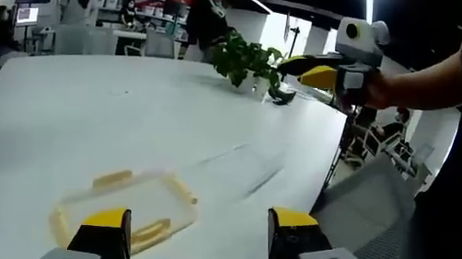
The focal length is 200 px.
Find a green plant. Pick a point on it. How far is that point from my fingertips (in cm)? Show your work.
Where the fingertips would meet: pixel (204, 194), depth ≈ 12.4 cm
Green plant: pixel (236, 57), depth ≈ 87.0 cm
Forward = object depth - fingertip depth = 87.0 - 12.4 = 74.6 cm
Right of the fingertips ≈ 13.2 cm
Down from the fingertips ≈ -33.8 cm
Distance = √(forward² + right² + down²) = √(74.6² + 13.2² + (-33.8)²) = 83.0 cm
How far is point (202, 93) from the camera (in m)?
0.780
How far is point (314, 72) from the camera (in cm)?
18.4
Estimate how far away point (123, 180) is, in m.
0.261
